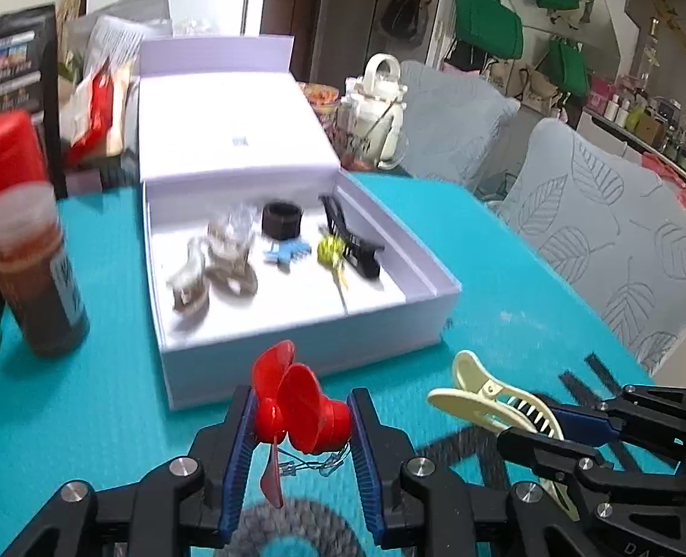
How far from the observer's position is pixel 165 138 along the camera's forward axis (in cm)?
35.0

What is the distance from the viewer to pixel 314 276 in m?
0.34

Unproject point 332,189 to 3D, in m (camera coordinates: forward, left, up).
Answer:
(0.429, 0.011, 0.106)

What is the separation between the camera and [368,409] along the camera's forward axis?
0.10m

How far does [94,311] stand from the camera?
25.0 cm

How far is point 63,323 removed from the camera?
0.655ft

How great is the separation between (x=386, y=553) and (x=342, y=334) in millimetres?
141

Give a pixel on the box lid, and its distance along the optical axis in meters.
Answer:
(234, 125), 0.391 meters

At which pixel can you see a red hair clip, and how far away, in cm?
[293,404], 10.2 cm

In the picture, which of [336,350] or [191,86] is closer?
[336,350]

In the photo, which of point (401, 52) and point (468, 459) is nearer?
point (468, 459)

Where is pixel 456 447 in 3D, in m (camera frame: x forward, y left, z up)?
(0.229, -0.082, -0.115)

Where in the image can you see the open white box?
[299, 343]

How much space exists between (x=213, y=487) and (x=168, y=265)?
0.28 metres

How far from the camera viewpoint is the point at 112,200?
365mm

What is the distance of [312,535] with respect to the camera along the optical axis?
16.6 cm

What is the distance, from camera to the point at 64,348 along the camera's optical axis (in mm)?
207

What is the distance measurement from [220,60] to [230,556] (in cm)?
55.8

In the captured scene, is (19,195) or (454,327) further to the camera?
(454,327)

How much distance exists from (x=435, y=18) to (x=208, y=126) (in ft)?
6.23
